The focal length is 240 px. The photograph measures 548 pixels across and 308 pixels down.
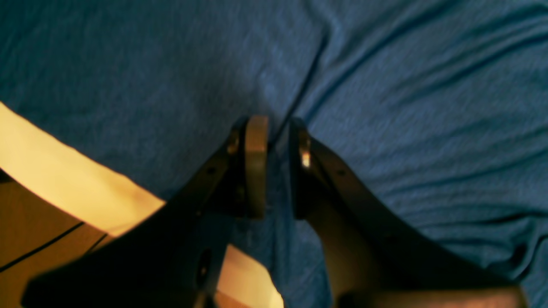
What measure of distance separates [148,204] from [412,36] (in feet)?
0.757

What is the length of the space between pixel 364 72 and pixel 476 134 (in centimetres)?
9.3

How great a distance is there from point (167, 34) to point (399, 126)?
18.3 centimetres

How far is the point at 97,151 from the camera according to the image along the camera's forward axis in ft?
0.586

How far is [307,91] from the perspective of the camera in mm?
170

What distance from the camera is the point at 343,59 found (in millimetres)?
168

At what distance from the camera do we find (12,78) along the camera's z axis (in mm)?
177

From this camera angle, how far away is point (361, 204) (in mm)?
66

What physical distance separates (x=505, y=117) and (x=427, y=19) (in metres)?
0.091

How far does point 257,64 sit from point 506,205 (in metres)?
0.211

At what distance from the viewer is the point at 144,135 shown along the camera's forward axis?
6.96 inches

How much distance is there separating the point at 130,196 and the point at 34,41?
138mm

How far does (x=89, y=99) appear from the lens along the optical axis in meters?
0.175

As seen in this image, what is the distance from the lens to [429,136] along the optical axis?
0.171 metres

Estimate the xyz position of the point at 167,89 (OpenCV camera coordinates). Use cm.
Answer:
(-7.9, -4.8, 17.4)

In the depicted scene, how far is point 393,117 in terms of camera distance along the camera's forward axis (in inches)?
6.75

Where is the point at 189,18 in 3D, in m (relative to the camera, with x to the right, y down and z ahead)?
(-0.063, -0.100, 0.172)

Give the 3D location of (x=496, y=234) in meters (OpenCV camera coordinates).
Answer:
(0.166, 0.060, 0.173)
